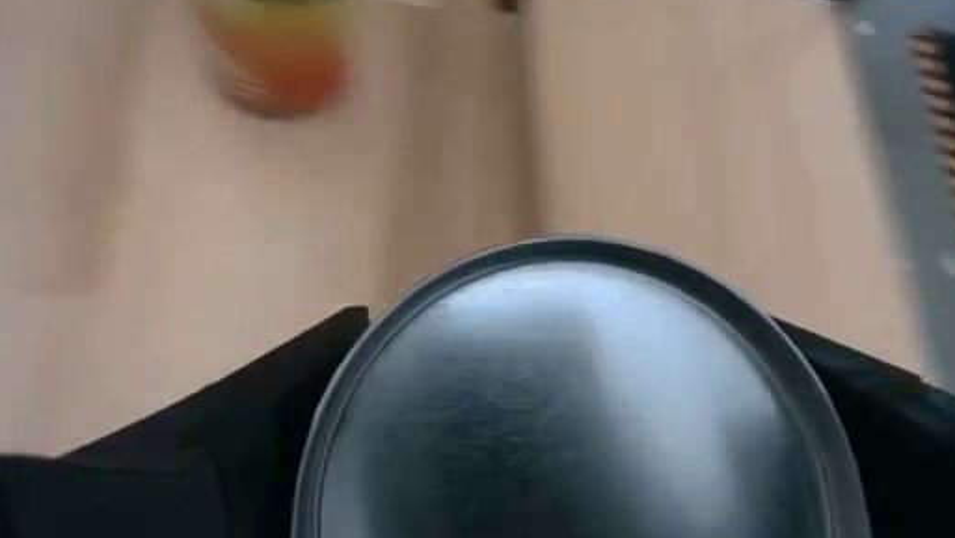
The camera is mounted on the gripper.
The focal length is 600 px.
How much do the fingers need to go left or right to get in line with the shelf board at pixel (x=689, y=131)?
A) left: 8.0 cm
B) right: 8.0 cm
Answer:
B)
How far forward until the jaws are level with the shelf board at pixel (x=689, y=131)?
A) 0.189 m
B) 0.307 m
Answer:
A)
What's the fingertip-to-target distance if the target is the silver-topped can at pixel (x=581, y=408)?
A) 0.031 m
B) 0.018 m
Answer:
A)
